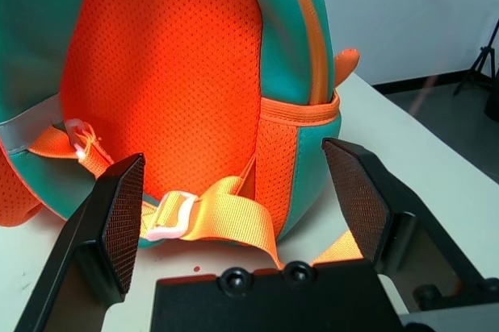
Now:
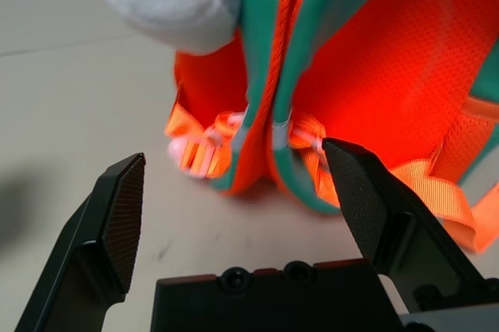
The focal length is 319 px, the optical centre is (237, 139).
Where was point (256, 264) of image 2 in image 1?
hidden
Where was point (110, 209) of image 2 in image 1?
on the gripper
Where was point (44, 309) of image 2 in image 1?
on the gripper
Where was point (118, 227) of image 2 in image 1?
on the gripper
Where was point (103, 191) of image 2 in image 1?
on the gripper
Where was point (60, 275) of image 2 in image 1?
on the gripper
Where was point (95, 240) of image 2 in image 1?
on the gripper
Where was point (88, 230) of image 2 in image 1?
on the gripper
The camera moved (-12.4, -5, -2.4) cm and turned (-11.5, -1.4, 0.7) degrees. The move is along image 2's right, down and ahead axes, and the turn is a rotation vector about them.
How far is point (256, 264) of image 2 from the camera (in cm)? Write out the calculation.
Match in image 1: hidden, so can't triangulate
Depth ≈ 26.2 cm
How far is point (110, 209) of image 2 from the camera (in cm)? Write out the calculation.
Match in image 1: it moves with the camera, so can't triangulate
Depth ≈ 8.5 cm
